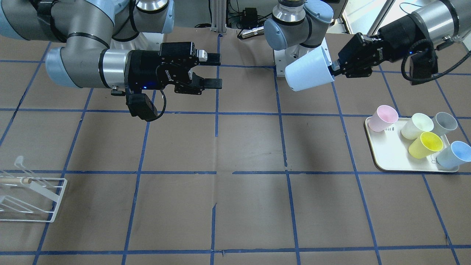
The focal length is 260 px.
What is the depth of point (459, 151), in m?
0.876
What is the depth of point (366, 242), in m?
0.766
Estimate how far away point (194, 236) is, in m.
0.748
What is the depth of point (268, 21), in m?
0.905
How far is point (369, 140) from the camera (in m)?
0.936
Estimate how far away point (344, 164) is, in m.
0.892
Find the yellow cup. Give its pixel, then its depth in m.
(428, 143), 0.892 m
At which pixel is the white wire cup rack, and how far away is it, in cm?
(26, 195), 78.2 cm
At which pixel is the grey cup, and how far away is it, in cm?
(443, 123), 93.2 cm
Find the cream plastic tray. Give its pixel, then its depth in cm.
(389, 148), 92.8 cm
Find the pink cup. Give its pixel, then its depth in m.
(385, 116), 0.942 m
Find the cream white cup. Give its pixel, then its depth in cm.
(413, 127), 89.5 cm
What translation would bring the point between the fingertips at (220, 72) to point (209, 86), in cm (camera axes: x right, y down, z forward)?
-2.7, 2.1, 3.9
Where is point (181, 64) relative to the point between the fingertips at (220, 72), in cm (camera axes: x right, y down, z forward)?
-7.2, -0.7, -3.1
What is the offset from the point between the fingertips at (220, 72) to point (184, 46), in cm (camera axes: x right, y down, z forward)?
-5.8, -2.8, -6.8
